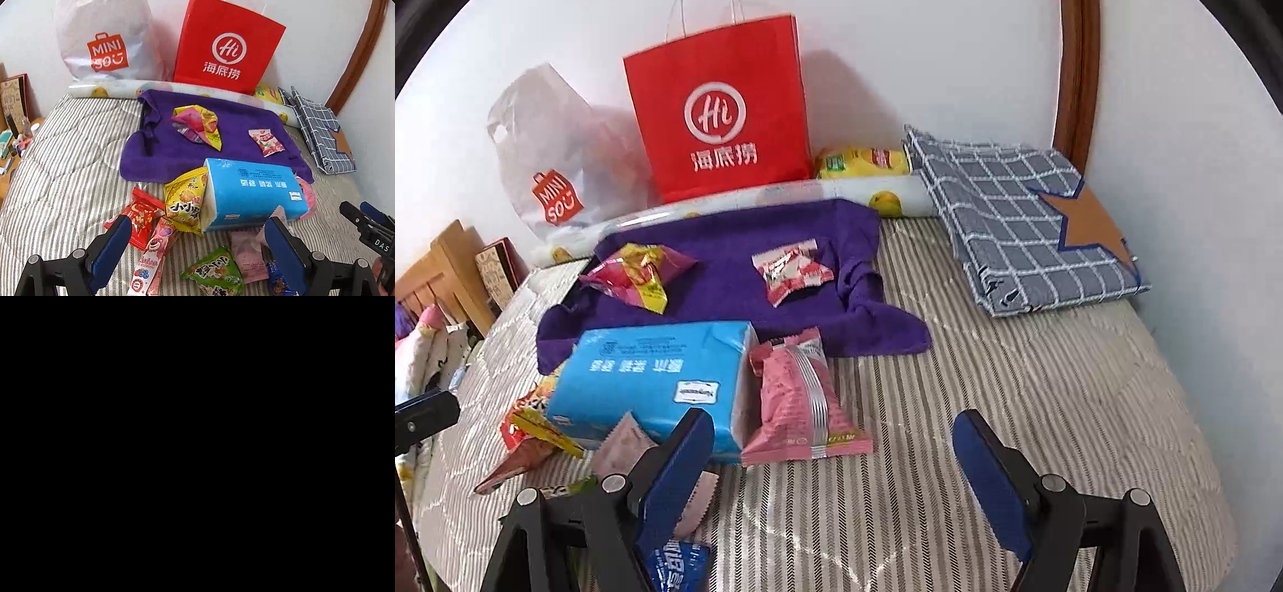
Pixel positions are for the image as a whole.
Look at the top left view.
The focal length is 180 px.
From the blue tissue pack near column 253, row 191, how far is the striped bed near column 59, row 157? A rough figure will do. 31 cm
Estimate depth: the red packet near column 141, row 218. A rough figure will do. 20 cm
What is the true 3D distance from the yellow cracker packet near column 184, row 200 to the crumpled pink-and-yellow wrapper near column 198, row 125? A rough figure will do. 14 cm
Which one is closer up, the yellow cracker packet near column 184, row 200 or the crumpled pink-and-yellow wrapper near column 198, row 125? The yellow cracker packet
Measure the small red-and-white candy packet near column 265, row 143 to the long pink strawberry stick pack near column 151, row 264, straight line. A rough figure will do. 33 cm
